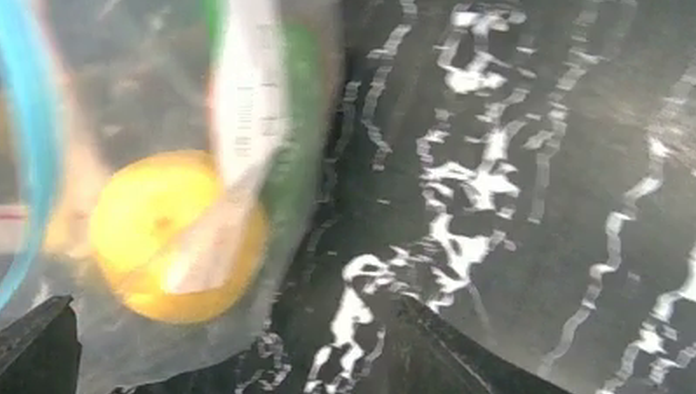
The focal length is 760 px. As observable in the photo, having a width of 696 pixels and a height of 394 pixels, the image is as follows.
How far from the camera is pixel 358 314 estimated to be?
40.0cm

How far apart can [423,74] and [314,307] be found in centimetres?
13.5

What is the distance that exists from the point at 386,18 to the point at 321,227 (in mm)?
114

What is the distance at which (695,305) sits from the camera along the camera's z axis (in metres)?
0.344

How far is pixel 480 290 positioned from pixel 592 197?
0.066 metres

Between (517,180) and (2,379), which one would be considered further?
(517,180)

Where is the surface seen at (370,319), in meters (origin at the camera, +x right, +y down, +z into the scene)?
(0.011, 0.064, 0.397)

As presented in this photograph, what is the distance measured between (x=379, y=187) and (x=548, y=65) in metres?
0.099

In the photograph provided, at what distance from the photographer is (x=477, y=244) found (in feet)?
1.241

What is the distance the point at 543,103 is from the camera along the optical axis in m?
0.369

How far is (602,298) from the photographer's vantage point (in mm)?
358

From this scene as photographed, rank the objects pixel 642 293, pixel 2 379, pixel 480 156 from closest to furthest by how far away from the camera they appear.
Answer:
pixel 2 379
pixel 642 293
pixel 480 156

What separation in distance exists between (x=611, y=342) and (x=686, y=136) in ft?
0.312

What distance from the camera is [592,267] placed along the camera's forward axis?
360 mm

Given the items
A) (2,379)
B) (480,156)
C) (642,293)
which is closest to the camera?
(2,379)

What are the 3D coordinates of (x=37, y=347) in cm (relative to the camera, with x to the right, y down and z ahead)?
(-4.8, 2.4, 11.2)

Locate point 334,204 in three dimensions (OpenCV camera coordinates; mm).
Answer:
(-9, 4, 407)

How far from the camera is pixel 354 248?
1.316 feet

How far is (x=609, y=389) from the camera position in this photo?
35.6 centimetres

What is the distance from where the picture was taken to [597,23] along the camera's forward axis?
1.184 ft

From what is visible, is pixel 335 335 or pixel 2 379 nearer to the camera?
pixel 2 379

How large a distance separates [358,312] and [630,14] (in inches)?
7.47
